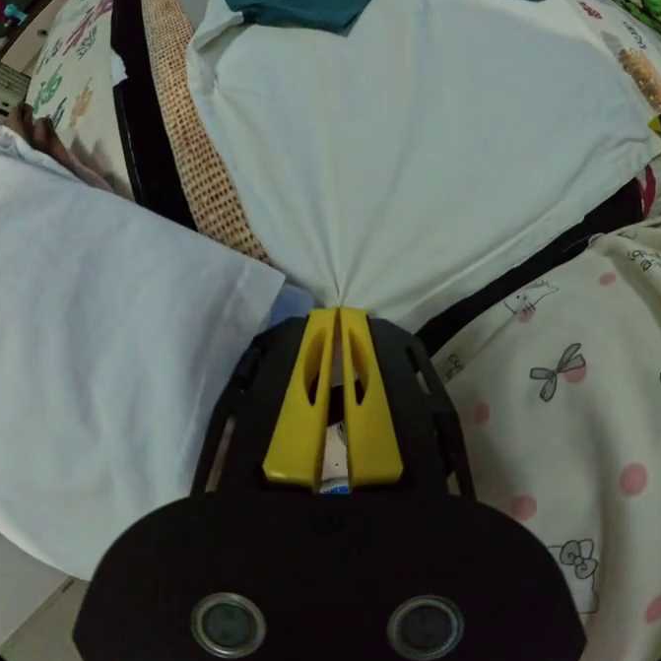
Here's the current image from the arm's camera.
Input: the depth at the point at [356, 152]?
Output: Roughly 17 centimeters
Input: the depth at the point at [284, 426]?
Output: Roughly 7 centimeters
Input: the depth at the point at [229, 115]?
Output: Roughly 17 centimeters
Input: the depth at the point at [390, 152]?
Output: Roughly 17 centimeters
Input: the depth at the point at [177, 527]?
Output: Roughly 5 centimeters
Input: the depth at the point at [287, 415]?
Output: Roughly 8 centimeters
